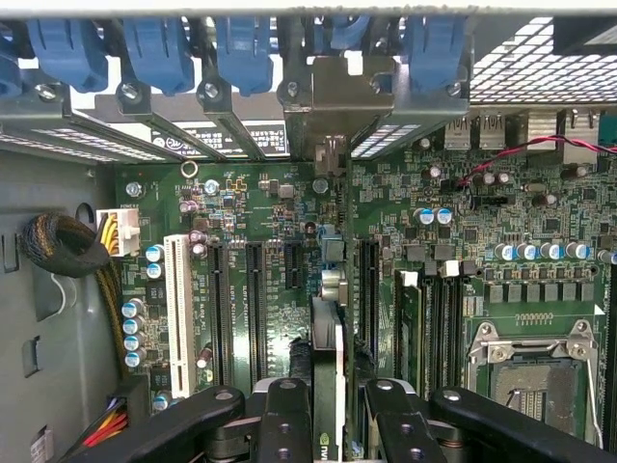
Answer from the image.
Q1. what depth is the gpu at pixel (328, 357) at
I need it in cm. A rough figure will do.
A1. 13 cm

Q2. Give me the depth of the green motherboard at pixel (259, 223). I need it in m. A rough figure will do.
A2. 0.21 m

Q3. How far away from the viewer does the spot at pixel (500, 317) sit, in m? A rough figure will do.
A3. 0.21 m

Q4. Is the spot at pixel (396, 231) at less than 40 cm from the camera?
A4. Yes

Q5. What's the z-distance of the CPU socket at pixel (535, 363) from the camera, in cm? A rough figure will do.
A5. 21 cm

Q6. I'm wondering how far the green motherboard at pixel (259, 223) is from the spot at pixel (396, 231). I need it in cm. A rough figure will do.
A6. 7 cm

